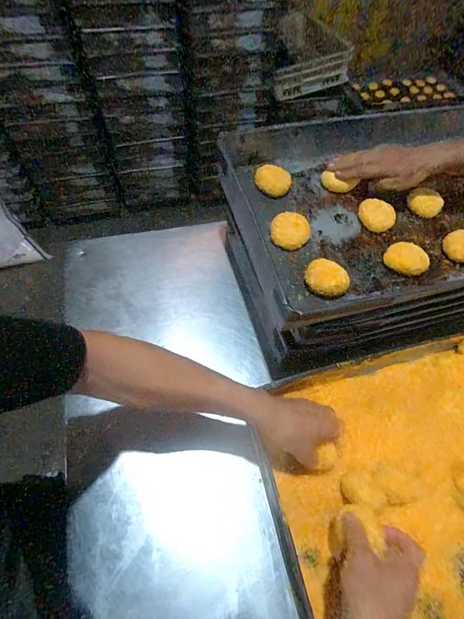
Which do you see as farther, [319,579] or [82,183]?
[82,183]

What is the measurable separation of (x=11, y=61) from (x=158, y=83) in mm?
506

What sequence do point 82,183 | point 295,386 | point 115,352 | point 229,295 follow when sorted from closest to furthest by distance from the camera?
1. point 115,352
2. point 295,386
3. point 229,295
4. point 82,183

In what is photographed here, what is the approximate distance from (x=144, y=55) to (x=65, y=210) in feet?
2.79

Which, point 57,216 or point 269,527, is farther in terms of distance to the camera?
point 57,216

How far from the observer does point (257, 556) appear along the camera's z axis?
1.449ft

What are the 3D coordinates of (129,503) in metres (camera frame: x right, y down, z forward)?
(-0.145, 0.275, 0.468)

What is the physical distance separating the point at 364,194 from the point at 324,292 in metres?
0.22

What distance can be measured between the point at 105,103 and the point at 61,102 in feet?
0.55

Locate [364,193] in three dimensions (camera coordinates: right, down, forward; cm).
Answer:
(23.4, -20.4, 57.8)

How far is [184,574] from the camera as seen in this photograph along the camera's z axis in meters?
0.43

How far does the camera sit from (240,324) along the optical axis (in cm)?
62.5

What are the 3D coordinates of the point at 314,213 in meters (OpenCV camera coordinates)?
(0.146, -0.170, 0.582)

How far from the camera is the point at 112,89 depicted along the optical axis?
1.29m

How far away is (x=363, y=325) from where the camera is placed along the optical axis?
21.72 inches

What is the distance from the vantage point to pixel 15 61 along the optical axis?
1162mm

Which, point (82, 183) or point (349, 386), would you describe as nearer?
point (349, 386)

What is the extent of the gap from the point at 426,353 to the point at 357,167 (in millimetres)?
346

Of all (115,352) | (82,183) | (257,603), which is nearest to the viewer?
(115,352)

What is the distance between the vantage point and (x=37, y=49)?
1140mm

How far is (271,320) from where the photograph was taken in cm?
60.4

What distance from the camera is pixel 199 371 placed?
0.39m

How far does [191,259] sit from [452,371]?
1.726 ft
